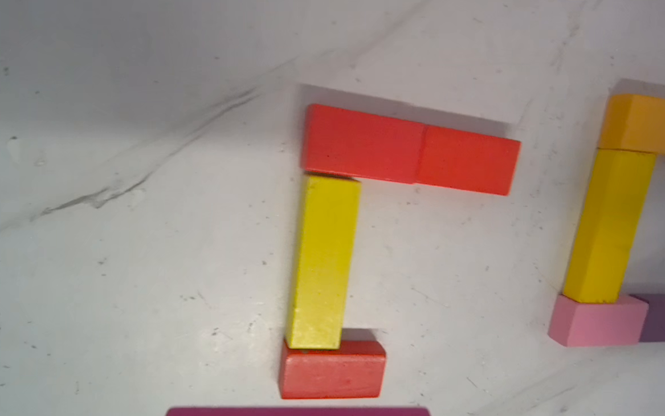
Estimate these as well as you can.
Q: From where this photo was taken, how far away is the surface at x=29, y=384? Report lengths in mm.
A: ~184 mm
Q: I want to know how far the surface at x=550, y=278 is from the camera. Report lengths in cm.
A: ~26.5 cm
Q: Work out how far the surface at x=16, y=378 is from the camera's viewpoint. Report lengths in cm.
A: ~18.1 cm
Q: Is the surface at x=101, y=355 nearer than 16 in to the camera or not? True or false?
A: True
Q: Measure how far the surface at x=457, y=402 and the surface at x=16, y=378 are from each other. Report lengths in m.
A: ~0.267 m
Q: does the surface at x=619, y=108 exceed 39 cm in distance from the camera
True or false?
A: False
